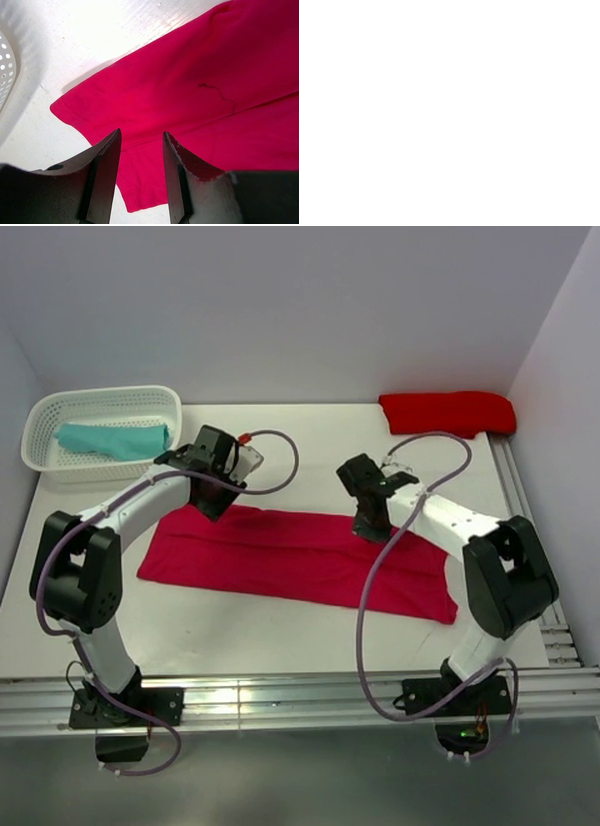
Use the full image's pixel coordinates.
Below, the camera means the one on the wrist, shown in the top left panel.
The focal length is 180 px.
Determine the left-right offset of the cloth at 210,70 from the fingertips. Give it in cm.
right by 6.6 centimeters

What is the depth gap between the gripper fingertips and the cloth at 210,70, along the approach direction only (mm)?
~68 millimeters

